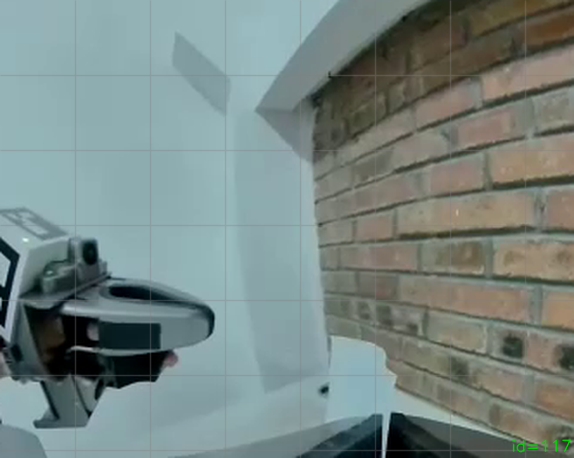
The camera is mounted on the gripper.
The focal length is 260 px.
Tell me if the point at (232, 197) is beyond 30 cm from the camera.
yep

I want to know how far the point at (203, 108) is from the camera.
80.7 cm

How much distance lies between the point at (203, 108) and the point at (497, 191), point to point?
80.2 cm

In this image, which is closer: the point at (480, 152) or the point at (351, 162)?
the point at (480, 152)

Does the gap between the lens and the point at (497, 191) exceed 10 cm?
yep

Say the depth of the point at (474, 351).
27.1 cm

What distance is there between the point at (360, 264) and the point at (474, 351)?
29.1 cm

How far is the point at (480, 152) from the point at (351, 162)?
29.4 cm

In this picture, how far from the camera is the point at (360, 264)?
52.5 cm

